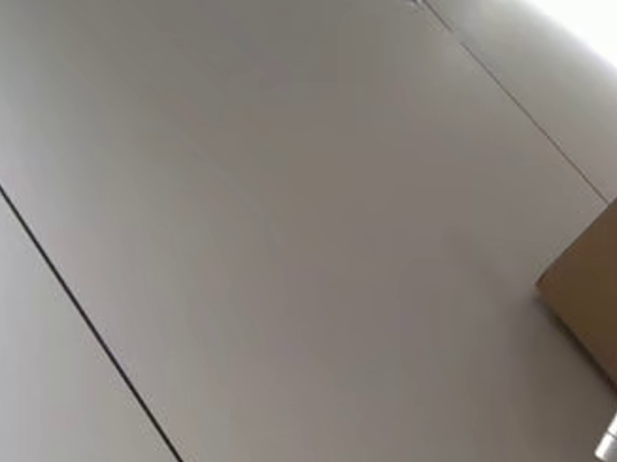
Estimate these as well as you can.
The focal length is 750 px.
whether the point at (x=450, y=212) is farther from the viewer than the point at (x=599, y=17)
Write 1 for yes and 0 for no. 0
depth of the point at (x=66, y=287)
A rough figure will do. Looks like 681mm.
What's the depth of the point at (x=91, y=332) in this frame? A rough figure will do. Somewhere near 660mm.
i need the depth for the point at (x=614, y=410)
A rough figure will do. About 878mm from the camera.
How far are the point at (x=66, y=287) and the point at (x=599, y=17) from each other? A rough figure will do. Roughly 1503mm.
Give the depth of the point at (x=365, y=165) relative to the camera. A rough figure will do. Approximately 986mm.
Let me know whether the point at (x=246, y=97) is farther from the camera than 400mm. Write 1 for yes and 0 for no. 1
